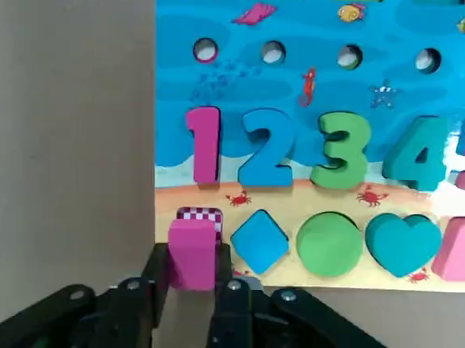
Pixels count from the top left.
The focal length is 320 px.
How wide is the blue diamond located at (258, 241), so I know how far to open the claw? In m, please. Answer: About 0.026m across.
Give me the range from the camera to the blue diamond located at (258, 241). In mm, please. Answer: 161mm or so.
